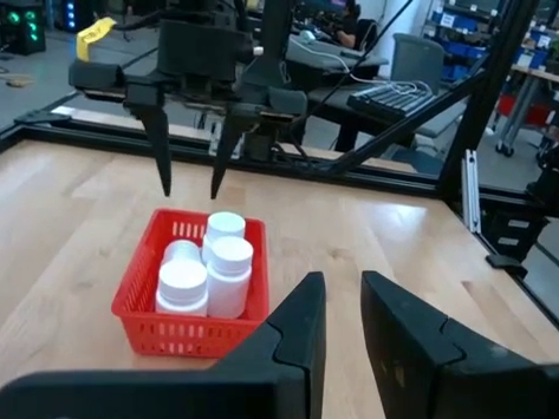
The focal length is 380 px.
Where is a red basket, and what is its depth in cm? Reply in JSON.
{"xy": [163, 334], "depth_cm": 29.2}
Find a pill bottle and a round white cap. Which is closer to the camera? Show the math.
Pill bottle: at (181, 299), depth ≈ 29.0 cm
Round white cap: at (232, 248), depth ≈ 33.1 cm
Comparison: 29.0 < 33.1
Closer to the camera: pill bottle
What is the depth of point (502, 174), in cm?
329.6
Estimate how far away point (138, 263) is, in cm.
32.7
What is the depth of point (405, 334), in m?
0.070
